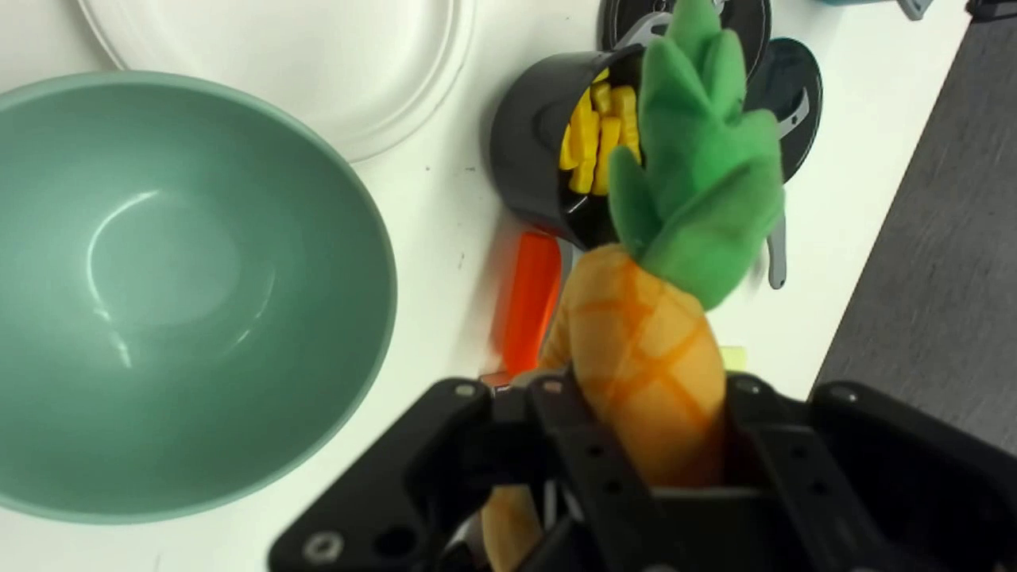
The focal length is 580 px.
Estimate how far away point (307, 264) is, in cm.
28.5
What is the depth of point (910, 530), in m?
0.11
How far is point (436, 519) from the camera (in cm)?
11.6
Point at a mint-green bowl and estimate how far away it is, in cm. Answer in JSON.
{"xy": [199, 267], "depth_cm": 27.8}
